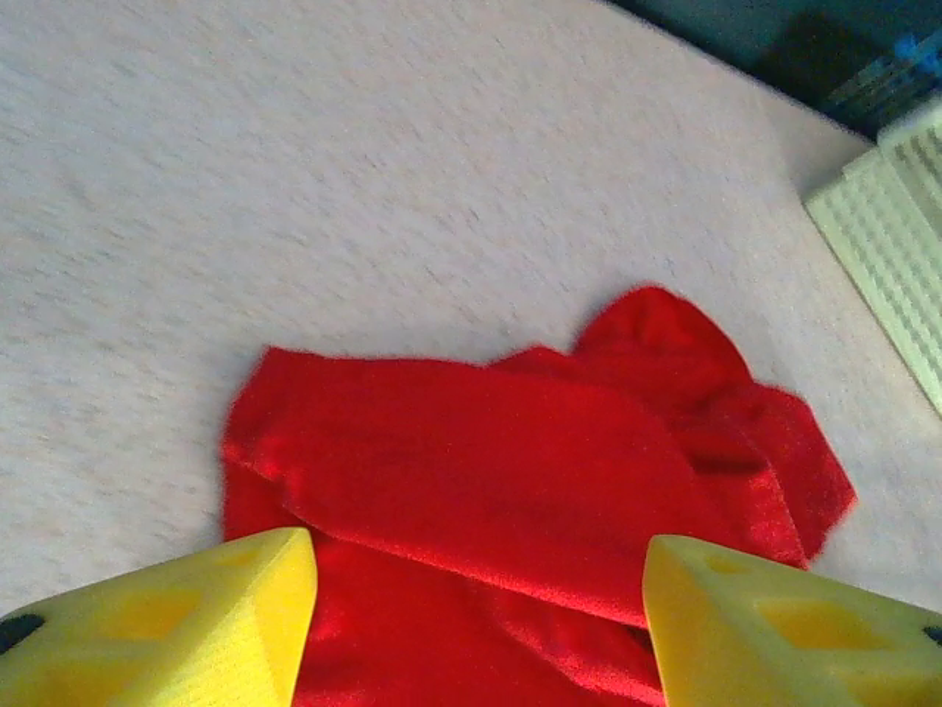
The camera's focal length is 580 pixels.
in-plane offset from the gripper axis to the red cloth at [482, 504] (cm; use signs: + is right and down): 0.1, 9.8
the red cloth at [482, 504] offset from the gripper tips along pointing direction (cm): 12.3
